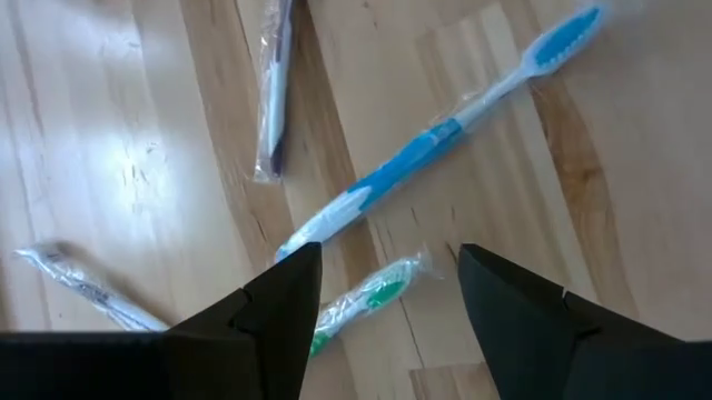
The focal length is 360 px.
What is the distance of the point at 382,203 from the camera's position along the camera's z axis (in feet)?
0.593

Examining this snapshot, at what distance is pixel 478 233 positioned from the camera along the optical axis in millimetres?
163

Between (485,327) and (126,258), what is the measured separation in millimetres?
267

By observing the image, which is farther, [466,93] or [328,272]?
[328,272]

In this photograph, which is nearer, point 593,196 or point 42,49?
point 593,196

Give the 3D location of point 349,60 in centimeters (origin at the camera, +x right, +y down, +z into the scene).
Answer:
(-0.4, -7.4, 18.7)

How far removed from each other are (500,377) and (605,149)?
0.109m

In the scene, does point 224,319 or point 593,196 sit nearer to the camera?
point 224,319

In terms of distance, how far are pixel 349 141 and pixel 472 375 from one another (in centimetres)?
12.7

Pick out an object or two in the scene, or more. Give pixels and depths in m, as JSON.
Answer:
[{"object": "loose blue toothbrush", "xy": [446, 132], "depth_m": 0.163}]

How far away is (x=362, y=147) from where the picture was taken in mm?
185

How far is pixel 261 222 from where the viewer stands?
21.2 cm

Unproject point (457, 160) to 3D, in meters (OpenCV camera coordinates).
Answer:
(0.046, -0.019, 0.166)

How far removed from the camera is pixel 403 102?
0.176 m

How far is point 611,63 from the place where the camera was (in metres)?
0.141

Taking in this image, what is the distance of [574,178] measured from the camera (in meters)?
0.148

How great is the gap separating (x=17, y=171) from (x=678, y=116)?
0.466 meters

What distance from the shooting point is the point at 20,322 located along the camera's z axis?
0.324m
